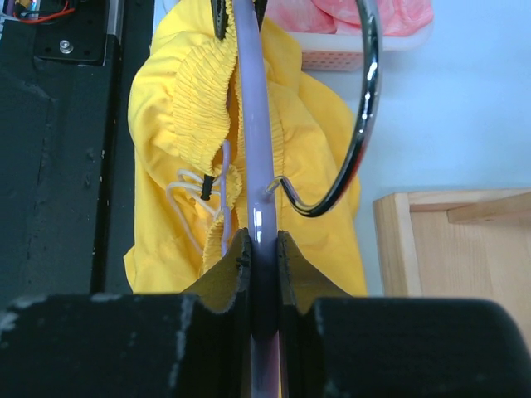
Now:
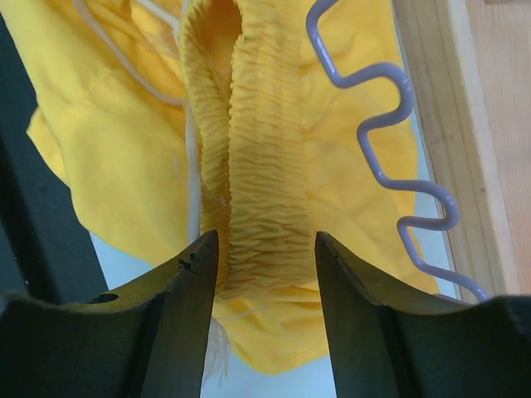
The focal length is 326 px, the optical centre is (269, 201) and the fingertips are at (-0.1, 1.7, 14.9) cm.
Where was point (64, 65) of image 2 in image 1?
[152, 233]
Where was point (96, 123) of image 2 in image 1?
[157, 266]
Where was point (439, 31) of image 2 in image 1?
[393, 233]
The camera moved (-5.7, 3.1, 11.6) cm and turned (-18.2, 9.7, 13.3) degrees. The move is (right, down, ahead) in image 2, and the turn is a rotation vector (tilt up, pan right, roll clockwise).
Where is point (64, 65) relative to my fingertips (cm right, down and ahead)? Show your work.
In image 1: (152, 233)
Lens distortion: small
Without the rotation = (152, 233) rotated by (18.2, -9.7, -13.3) degrees = (83, 163)
Disparity in y = 163 − 65 = 98 px
Pixels from centre = 163 − 201 = -38 px
Depth = (focal length × move down − pixels from centre × move ahead) ÷ disparity = (326 × 3.1 − (-38) × 11.6) ÷ 98 = (1010.6 − (-440.8)) ÷ 98 = 1451.4 ÷ 98 = 14.8 cm
Right of the camera ≈ -9.5 cm
Down from the camera ≈ -6.3 cm
Offset = (right, down, depth) − fingertips = (-9.5, -6.3, 14.8) − (-0.1, 1.7, 14.9) = (-9.4, -8.0, -0.1) cm
Between the fingers? no
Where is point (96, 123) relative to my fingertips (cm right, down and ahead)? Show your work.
In image 1: (157, 266)
Lens distortion: small
Without the rotation = (157, 266) rotated by (18.2, -9.7, -13.3) degrees = (102, 195)
Disparity in y = 195 − 123 = 72 px
Pixels from centre = 195 − 201 = -6 px
Depth = (focal length × move down − pixels from centre × move ahead) ÷ disparity = (326 × 3.1 − (-6) × 11.6) ÷ 72 = (1010.6 − (-69.6)) ÷ 72 = 1080.2 ÷ 72 = 15.0 cm
Right of the camera = (x − centre x) × depth ÷ focal length = (96 − 269) × 15.0 ÷ 326 = -8.0 cm
Down from the camera = (y − centre y) × depth ÷ focal length = (123 − 201) × 15.0 ÷ 326 = -3.6 cm
Offset = (right, down, depth) − fingertips = (-8.0, -3.6, 15.0) − (-0.1, 1.7, 14.9) = (-7.9, -5.3, 0.1) cm
Between the fingers? no
